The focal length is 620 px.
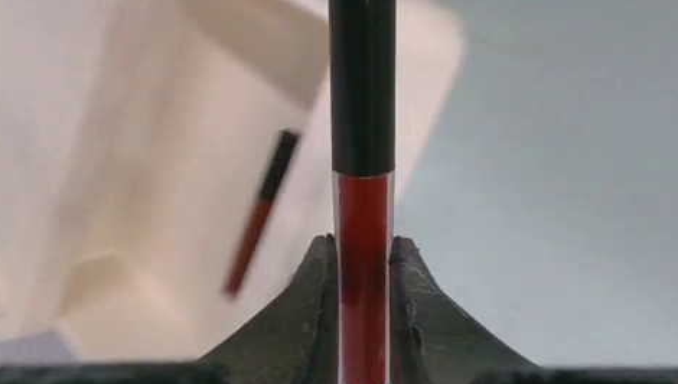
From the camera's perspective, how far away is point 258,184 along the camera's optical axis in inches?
13.44

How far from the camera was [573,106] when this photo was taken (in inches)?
15.58

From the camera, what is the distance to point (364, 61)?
0.373ft

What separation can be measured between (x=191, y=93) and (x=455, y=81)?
0.19 metres

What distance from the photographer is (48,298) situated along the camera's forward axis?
1.175 feet

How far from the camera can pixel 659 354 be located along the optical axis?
372 mm

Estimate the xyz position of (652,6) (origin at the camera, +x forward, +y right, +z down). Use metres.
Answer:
(0.361, 0.191, -0.113)

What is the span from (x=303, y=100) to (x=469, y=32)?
0.17m

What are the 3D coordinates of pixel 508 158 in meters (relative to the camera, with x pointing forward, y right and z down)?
(0.428, 0.119, -0.024)

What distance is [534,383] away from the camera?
33mm

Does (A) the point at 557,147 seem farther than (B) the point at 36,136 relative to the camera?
Yes

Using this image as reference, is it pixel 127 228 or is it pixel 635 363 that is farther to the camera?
pixel 127 228

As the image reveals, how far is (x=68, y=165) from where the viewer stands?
0.32 m

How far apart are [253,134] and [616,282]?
0.801 feet

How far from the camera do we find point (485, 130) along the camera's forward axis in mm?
437

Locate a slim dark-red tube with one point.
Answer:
[362, 212]

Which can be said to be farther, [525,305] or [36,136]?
[525,305]

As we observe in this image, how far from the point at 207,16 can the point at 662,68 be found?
27.5 cm
